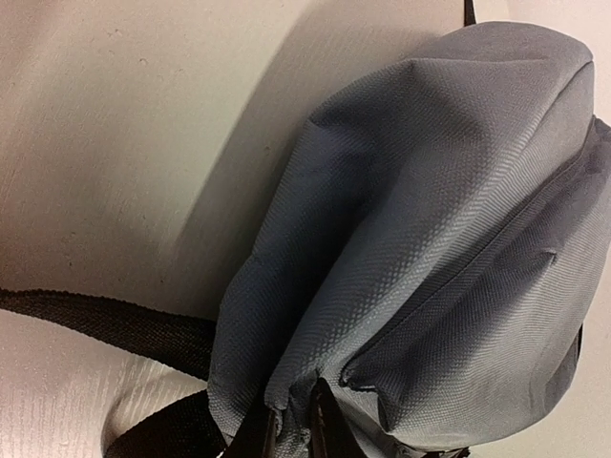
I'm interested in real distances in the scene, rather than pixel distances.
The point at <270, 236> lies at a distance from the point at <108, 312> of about 5.7 centimetres.
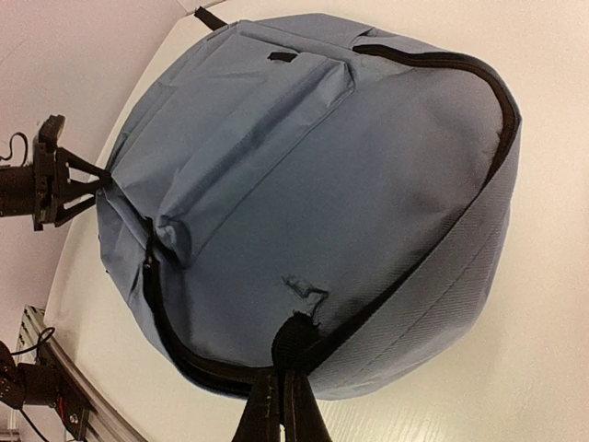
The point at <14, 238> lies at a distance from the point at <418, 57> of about 65.4 centimetres.
